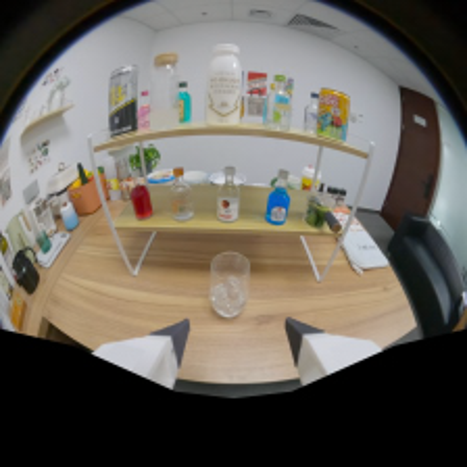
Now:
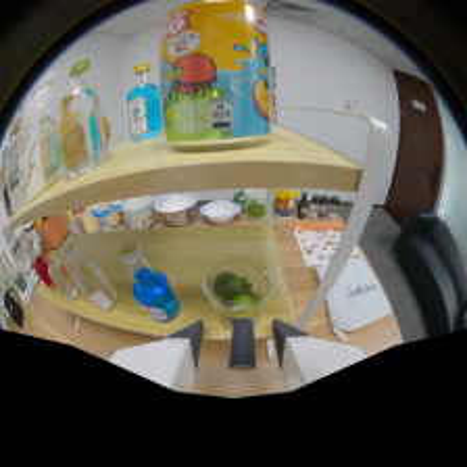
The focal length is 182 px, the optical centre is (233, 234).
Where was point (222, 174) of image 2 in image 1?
[342, 146]
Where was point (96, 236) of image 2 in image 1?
hidden
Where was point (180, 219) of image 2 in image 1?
hidden
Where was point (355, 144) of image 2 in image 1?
hidden
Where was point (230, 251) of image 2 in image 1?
[297, 199]
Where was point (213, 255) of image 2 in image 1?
hidden
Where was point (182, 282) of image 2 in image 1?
hidden
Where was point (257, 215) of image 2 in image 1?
hidden
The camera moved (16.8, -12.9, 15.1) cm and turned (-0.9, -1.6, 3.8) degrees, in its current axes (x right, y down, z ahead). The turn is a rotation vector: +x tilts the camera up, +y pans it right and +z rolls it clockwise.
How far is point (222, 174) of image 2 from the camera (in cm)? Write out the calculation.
Same point in image 1: (342, 146)
Lens distortion: too large to triangulate
Estimated depth ≈ 6.0 cm
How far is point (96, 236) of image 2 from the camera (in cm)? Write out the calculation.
Same point in image 1: hidden, so can't triangulate
Estimated depth ≈ 30.8 cm
